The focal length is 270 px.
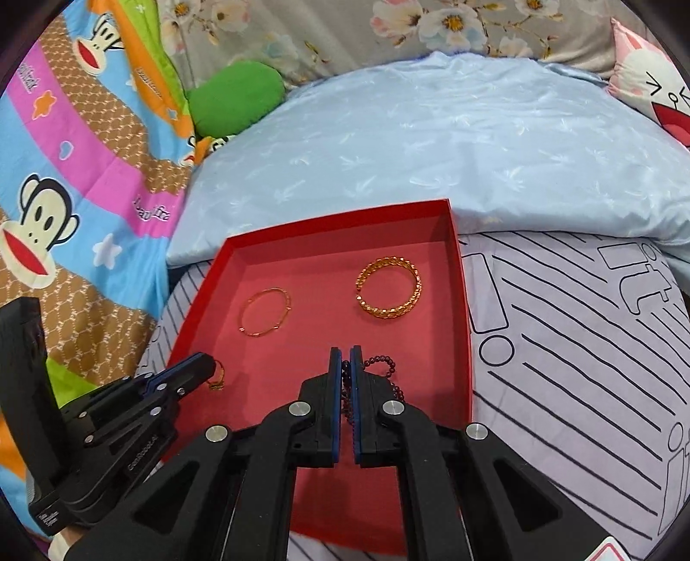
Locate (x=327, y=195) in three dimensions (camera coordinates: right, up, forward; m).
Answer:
(-0.021, 0.107, 0.286)

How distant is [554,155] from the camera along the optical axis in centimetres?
21.3

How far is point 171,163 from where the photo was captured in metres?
0.487

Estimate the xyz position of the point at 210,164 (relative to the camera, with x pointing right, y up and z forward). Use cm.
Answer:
(-34.3, 31.8, 55.9)

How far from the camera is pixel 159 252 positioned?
1.174ft

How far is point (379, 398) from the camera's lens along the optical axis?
0.087 m

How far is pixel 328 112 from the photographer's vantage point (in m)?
0.489

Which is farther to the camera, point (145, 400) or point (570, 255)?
point (570, 255)

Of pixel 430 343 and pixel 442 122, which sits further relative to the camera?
pixel 442 122

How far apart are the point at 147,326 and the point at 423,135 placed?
48.9 cm

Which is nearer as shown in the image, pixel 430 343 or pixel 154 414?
pixel 154 414

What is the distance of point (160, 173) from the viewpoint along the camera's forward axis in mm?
466

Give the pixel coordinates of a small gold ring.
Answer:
(216, 379)

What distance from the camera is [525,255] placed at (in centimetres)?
19.5

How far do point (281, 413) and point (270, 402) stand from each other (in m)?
0.141

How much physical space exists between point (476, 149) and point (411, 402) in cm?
27.6

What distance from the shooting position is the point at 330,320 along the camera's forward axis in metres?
0.228

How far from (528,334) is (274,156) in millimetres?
454
